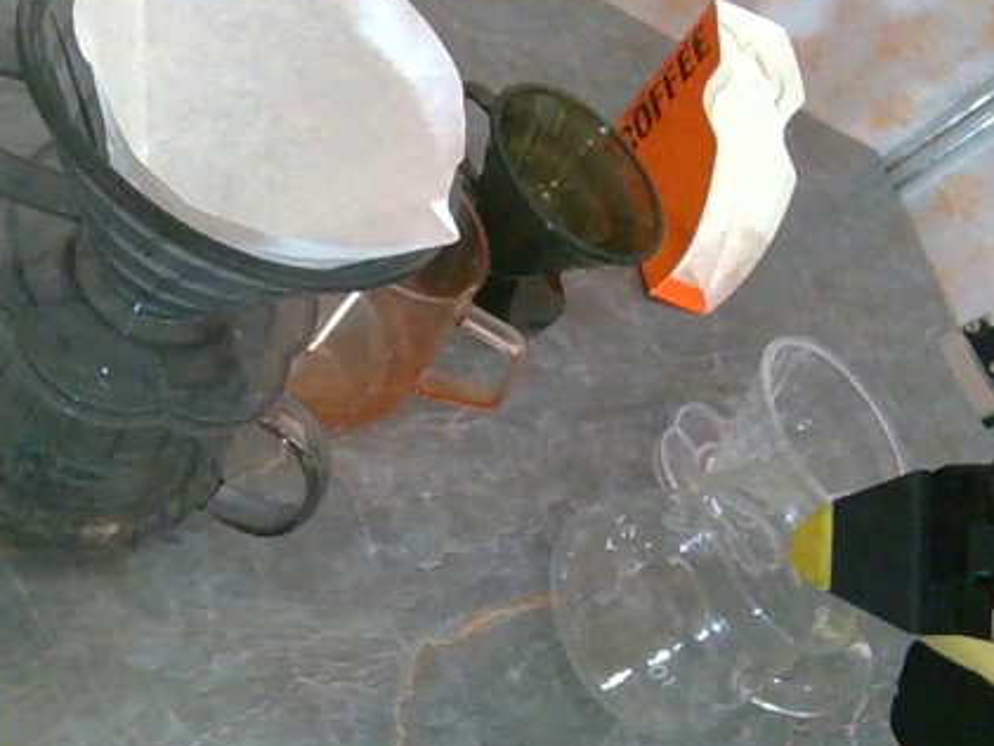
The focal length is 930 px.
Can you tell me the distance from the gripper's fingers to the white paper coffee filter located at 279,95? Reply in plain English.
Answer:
Distance is 13.6 cm.
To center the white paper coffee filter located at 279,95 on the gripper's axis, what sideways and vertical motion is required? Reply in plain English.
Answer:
Go 3.3 cm left and 3.5 cm up.
